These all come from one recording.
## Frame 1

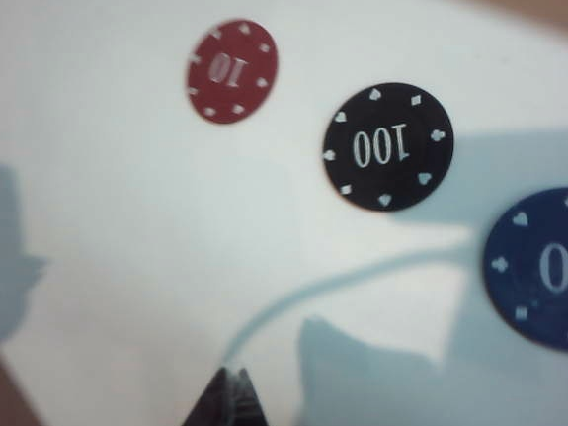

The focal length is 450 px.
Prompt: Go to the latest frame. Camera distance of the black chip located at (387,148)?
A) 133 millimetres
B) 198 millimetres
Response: A) 133 millimetres

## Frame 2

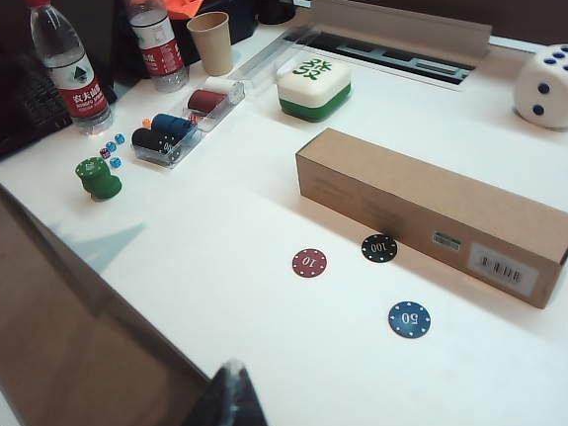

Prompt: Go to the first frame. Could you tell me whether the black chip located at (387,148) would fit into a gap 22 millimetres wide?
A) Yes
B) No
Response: B) No

